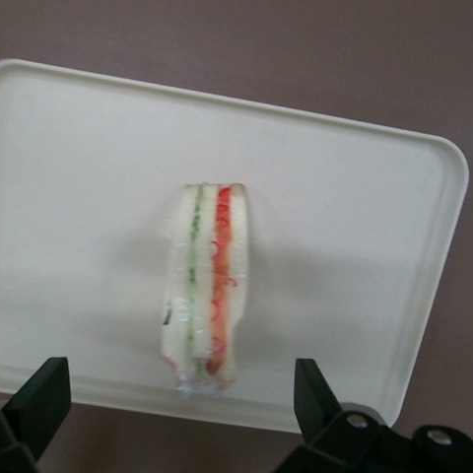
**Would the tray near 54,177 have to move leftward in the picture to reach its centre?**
No.

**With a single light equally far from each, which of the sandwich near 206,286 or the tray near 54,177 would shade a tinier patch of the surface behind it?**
The sandwich.

